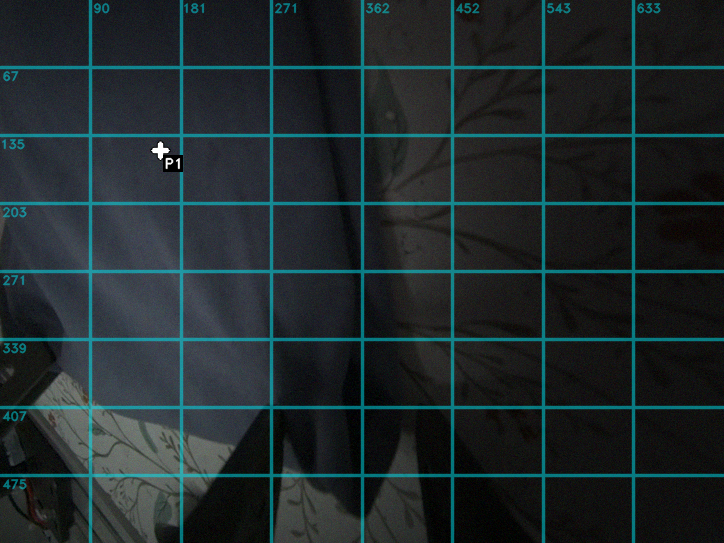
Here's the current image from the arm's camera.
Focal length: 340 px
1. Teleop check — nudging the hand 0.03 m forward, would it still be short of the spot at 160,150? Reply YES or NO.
YES.
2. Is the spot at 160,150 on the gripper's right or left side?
Left.
